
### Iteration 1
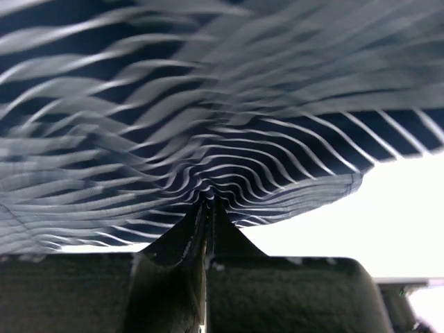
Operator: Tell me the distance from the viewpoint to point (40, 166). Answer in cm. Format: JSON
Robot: {"estimate_cm": 10}

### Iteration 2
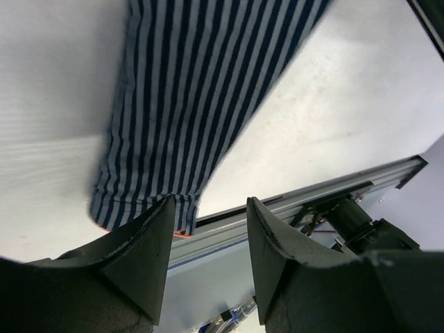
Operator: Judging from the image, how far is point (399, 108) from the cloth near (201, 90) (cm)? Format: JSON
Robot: {"estimate_cm": 31}
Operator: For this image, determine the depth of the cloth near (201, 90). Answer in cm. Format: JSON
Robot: {"estimate_cm": 14}

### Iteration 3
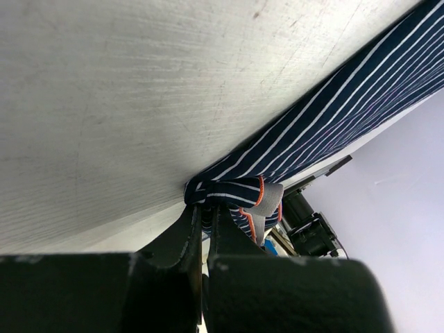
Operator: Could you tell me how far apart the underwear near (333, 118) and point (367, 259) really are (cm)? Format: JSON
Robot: {"estimate_cm": 83}
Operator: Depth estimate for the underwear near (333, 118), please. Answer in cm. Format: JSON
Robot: {"estimate_cm": 12}
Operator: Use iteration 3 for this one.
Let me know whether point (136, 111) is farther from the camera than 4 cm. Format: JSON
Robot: {"estimate": true}

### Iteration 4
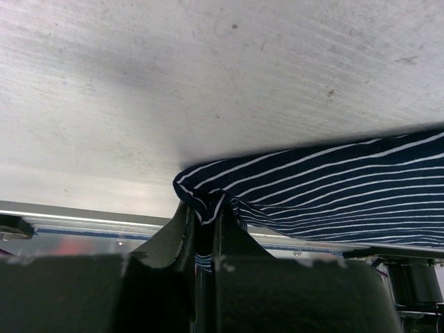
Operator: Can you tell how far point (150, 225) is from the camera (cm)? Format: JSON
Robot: {"estimate_cm": 25}

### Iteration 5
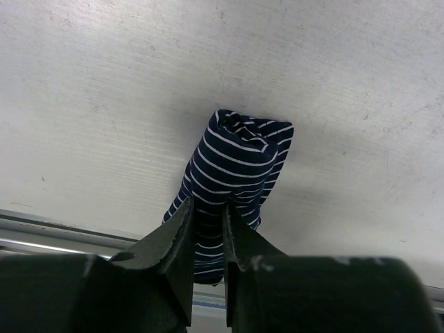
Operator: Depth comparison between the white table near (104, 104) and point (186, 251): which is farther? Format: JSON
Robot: {"estimate": "white table near (104, 104)"}
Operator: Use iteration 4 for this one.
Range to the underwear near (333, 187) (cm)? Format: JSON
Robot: {"estimate_cm": 12}
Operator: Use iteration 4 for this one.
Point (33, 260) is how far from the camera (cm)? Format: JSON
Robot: {"estimate_cm": 3}
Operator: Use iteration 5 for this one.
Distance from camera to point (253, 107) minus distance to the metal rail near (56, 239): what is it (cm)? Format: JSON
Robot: {"estimate_cm": -9}
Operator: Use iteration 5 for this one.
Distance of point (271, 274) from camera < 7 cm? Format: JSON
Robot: {"estimate": true}
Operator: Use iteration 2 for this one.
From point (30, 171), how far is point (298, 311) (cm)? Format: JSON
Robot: {"estimate_cm": 16}
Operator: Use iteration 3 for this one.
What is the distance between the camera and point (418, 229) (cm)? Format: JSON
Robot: {"estimate_cm": 70}
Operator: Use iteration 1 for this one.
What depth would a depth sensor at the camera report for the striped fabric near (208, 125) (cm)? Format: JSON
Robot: {"estimate_cm": 9}
